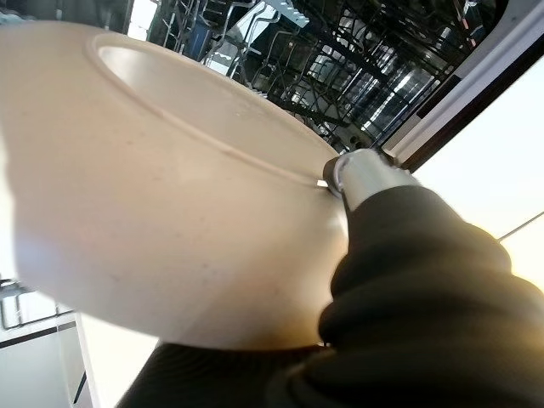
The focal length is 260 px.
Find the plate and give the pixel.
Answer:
(161, 205)

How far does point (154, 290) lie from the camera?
7.0 centimetres

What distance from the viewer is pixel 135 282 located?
7.0cm

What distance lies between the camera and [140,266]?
0.069m

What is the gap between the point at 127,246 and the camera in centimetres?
6.9

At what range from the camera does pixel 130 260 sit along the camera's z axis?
69 millimetres
